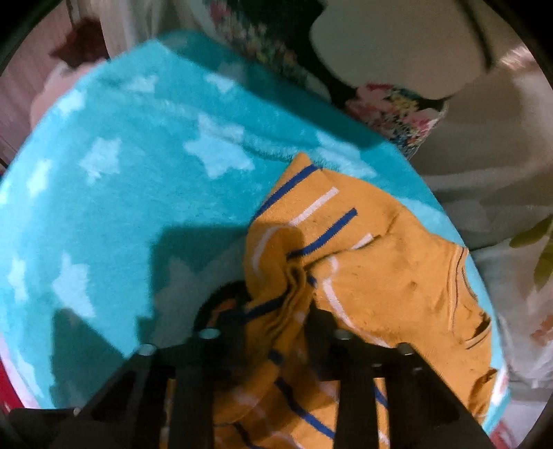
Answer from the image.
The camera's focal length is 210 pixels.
camera to the surface at [196, 242] distance pls
Use cm. Round it. 14 centimetres
Find the distance between the surface at [96, 201] and the surface at [416, 333]. Use cm. Round it. 30 centimetres
Now determine: the surface at [416, 333] or the surface at [448, 231], which is farther from the camera? the surface at [448, 231]
what depth is the surface at [431, 120] at
Use cm. Round it. 14 centimetres
the depth at the surface at [96, 201], in cm? Round it. 14 centimetres
Looking at this photo, what's the depth of the surface at [415, 293], in cm? Round it. 14 centimetres
So how far away from us is the surface at [380, 291] in this picture, in cm? Round it. 14 centimetres
